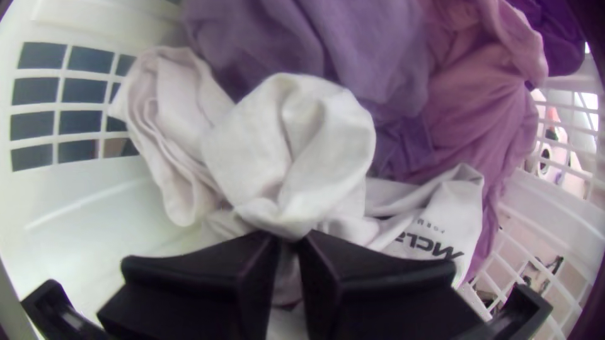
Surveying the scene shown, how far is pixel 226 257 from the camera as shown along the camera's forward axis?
0.059 metres

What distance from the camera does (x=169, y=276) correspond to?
0.037 metres

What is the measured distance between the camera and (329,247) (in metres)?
0.071

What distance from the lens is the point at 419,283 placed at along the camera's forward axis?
0.118ft

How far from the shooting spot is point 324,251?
66 millimetres
